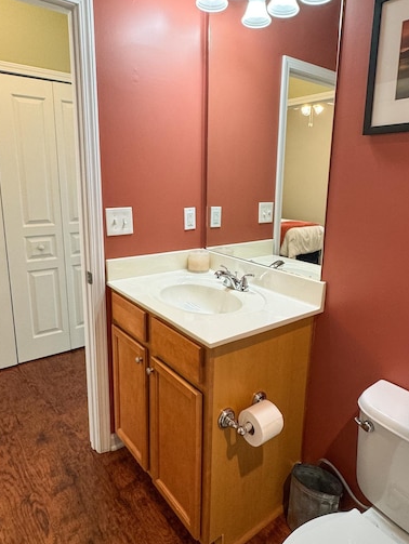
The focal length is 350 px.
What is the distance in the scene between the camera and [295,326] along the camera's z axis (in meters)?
1.32

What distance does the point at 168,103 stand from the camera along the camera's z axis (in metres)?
1.65

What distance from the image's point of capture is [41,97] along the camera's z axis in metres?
2.35

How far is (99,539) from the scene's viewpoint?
1423mm

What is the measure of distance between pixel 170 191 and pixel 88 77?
60cm

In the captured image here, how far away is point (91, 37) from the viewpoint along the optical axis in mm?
1383

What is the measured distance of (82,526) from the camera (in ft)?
4.84

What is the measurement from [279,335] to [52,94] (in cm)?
223

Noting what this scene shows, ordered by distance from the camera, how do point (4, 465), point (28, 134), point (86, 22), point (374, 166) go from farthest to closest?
point (28, 134)
point (4, 465)
point (86, 22)
point (374, 166)

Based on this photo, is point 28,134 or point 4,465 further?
point 28,134

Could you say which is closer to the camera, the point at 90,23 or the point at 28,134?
the point at 90,23

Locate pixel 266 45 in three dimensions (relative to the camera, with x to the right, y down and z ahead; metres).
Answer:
(0.27, -0.99, 1.48)

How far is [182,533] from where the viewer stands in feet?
4.74

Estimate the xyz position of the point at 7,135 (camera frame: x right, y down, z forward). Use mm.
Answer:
(-1269, -892, 2287)

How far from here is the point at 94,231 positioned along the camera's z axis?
5.12ft

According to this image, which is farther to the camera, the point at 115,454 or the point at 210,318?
the point at 115,454

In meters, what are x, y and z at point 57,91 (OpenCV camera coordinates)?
(-1.00, -1.25, 2.39)

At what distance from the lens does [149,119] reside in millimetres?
1609

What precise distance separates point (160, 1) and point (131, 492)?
7.17 ft

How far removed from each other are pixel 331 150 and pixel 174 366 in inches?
37.5

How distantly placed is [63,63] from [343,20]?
2001mm

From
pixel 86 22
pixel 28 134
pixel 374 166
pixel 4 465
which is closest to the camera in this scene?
pixel 374 166

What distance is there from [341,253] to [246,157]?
728 mm
